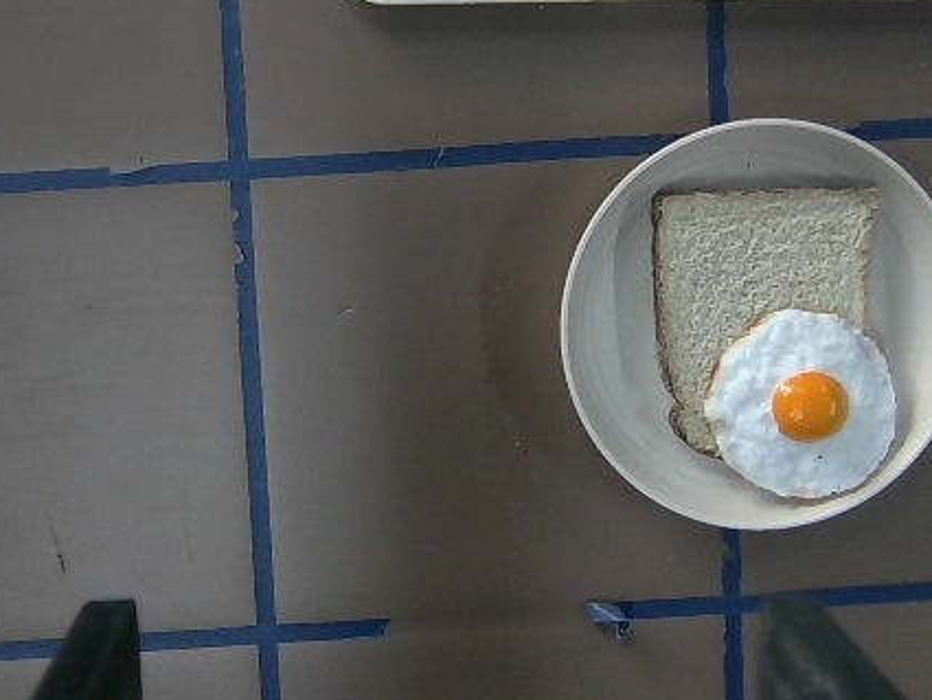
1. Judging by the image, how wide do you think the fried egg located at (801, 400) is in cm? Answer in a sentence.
In reality, the fried egg located at (801, 400) is 9.3cm wide.
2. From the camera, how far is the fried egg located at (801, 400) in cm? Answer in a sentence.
From the look of it, the fried egg located at (801, 400) is 48.6cm from the camera.
